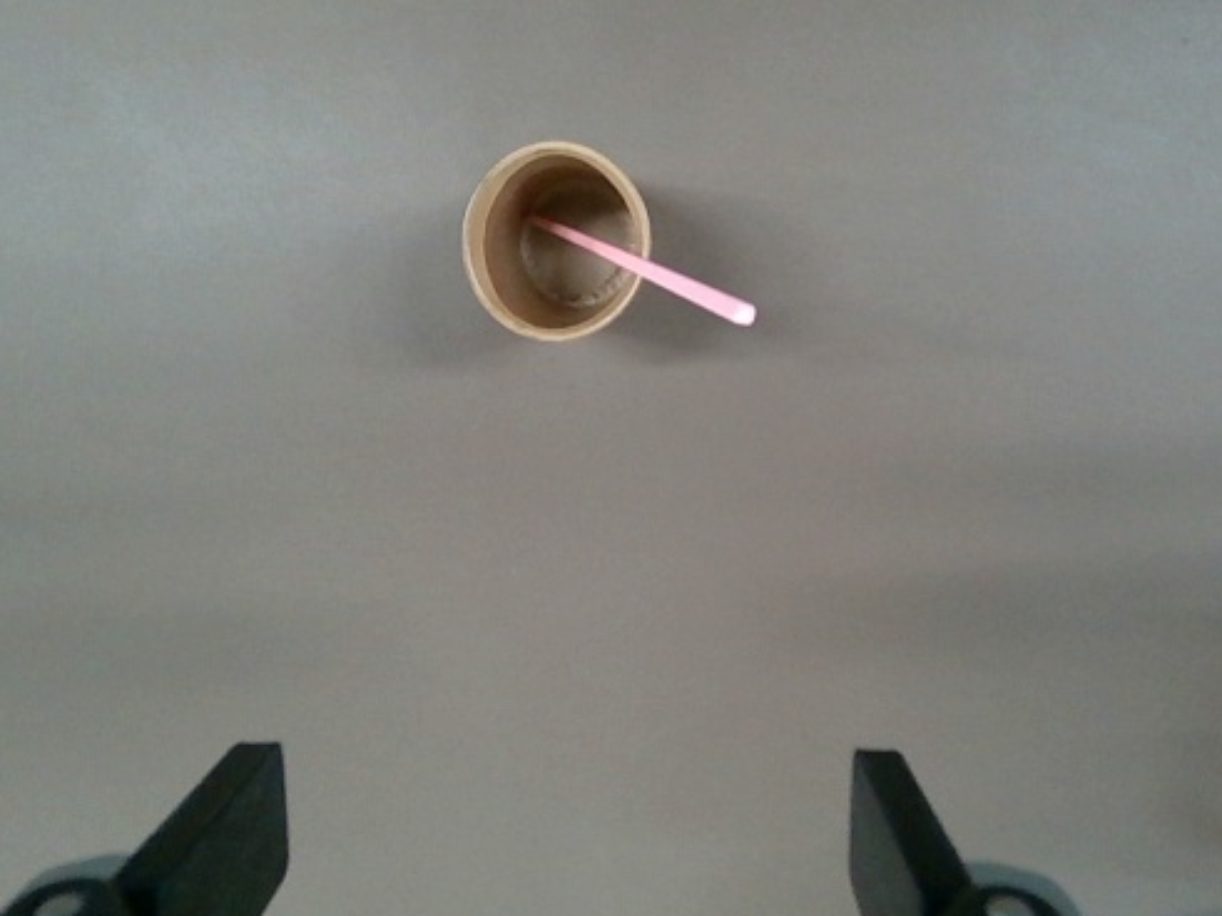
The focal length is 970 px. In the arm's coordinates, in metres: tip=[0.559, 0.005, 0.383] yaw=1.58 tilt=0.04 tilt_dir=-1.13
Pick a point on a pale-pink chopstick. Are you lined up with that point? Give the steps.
Pale-pink chopstick: at (725, 304)
Where the gripper would land: (641, 434)
Gap right in the picture ≈ 0.038 m
Gap up in the picture ≈ 0.075 m
Picture right, in the arm's axes = (cos(yaw), sin(yaw)) = (cos(1.58), sin(1.58)) = (-0.009, 1.000)
Picture up, in the arm's axes = (-sin(yaw), cos(yaw)) = (-1.000, -0.009)
Move = gap right * picture right + gap up * picture up = 0.038 * (-0.009, 1.000) + 0.075 * (-1.000, -0.009) = (-0.075, 0.037) m
New position = tip + move = (0.559, 0.005) + (-0.075, 0.037) = (0.484, 0.042) m
Length of the move = sqrt((-0.075)^2 + 0.037^2) = 0.084 m
Lined up (within 0.02 m)? 0.084 >= 0.02, so no
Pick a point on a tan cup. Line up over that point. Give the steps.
Tan cup: at (581, 292)
Where the gripper would land: (641, 434)
Gap right in the picture ≈ -0.031 m
Gap up in the picture ≈ 0.080 m
Picture right, in the arm's axes = (cos(yaw), sin(yaw)) = (cos(1.58), sin(1.58)) = (-0.009, 1.000)
Picture up, in the arm's axes = (-sin(yaw), cos(yaw)) = (-1.000, -0.009)
Move = gap right * picture right + gap up * picture up = -0.031 * (-0.009, 1.000) + 0.080 * (-1.000, -0.009) = (-0.080, -0.032) m
New position = tip + move = (0.559, 0.005) + (-0.080, -0.032) = (0.479, -0.027) m
Length of the move = sqrt((-0.080)^2 + (-0.032)^2) = 0.086 m
Lined up already (within 0.02 m)? 0.086 >= 0.02, so no
